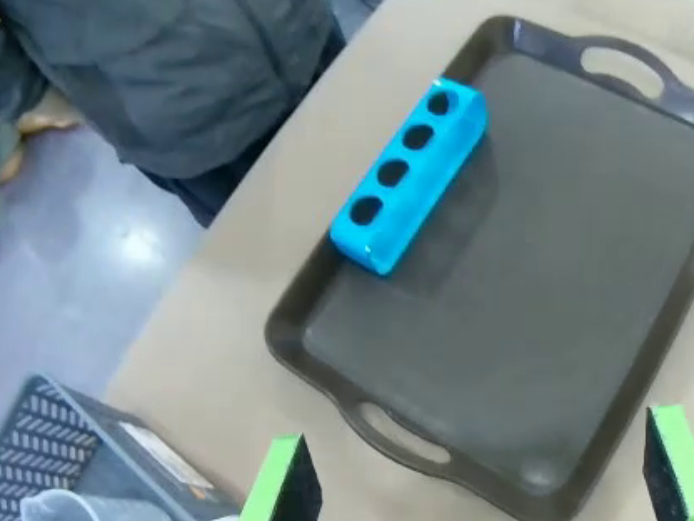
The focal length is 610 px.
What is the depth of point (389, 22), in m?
0.619
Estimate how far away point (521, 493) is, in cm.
42.6
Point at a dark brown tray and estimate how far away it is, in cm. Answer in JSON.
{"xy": [512, 341], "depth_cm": 47.3}
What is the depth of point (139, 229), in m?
1.703
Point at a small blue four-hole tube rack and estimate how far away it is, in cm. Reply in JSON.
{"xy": [397, 192], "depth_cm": 47.2}
